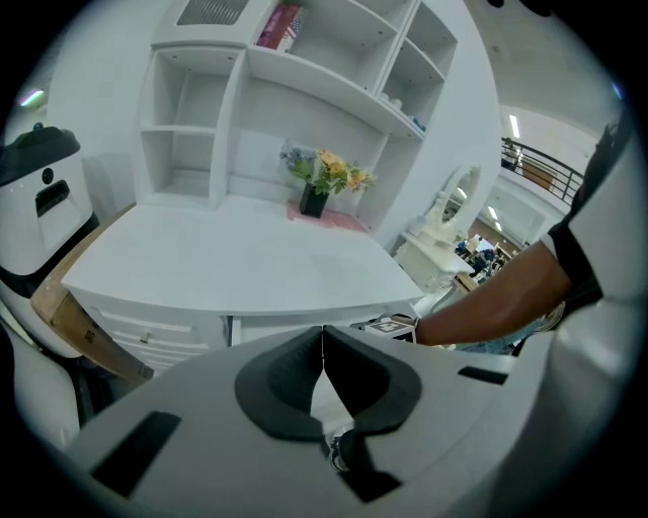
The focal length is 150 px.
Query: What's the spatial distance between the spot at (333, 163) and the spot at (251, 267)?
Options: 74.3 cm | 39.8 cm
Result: 39.8 cm
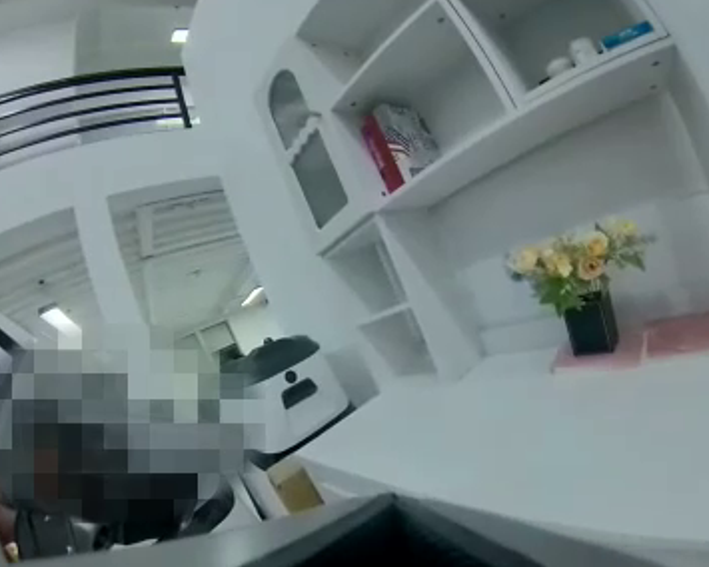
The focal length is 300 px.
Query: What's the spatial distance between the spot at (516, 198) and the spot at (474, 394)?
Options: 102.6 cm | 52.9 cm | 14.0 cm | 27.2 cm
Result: 52.9 cm
